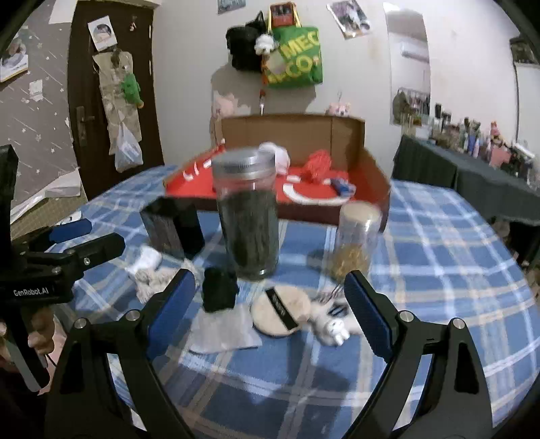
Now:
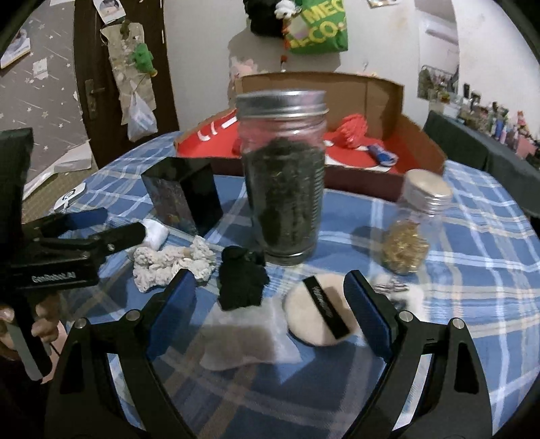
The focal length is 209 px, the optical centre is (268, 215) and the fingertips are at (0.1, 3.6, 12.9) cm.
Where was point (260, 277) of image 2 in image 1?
[232, 288]
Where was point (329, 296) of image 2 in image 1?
[283, 301]
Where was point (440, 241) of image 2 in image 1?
[388, 257]
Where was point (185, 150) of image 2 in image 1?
[173, 189]
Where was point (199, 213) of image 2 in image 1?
[186, 242]
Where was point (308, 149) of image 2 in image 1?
[264, 195]
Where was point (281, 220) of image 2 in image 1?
[247, 247]
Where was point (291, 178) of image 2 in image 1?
[251, 217]
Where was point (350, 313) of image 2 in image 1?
[298, 312]
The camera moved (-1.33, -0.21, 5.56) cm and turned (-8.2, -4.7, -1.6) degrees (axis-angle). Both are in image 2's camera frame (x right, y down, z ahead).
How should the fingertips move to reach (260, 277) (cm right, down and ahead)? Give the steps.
Same point in image 1: (232, 288)
Lens distortion: too large to triangulate
Depth: about 13.0 cm
Right of the camera = (x - centre x) * depth / focal length = (260 - 268) * 13.0 / 209 = -0.5 cm
Down from the camera = (y - centre y) * depth / focal length = (277 - 215) * 13.0 / 209 = 3.9 cm
Offset = (right, down, depth) - fingertips = (-0.5, 3.9, 13.0) - (0.1, 3.6, 12.9) = (-0.6, 0.3, 0.1) cm
Would closing now pinch that exact spot? yes
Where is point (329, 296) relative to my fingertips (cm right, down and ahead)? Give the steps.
Same point in image 1: (283, 301)
Lens distortion: too large to triangulate
Depth: about 12.5 cm
Right of the camera: about 4.0 cm
Down from the camera: about 5.3 cm
Offset = (right, down, depth) - fingertips = (4.0, 5.3, 12.5) - (0.1, 3.6, 12.9) = (3.9, 1.7, -0.4) cm
Would closing now pinch that exact spot? maybe
